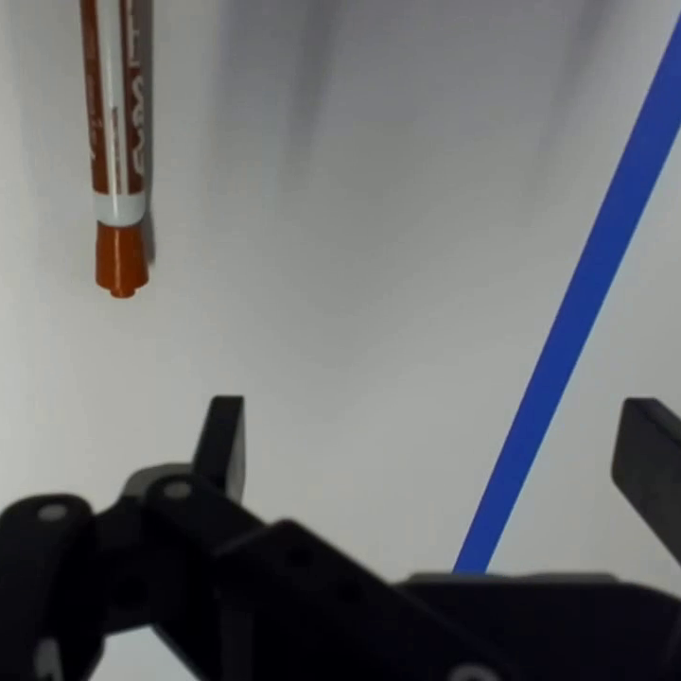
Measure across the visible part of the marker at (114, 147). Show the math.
Physical size: about 1.7 cm
Edges: (91, 149), (145, 146)
Size in the image = sqrt((145 - 91)^2 + (149 - 146)^2) = 54 px
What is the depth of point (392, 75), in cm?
25.0
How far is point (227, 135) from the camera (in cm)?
24.4
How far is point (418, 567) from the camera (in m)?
0.385
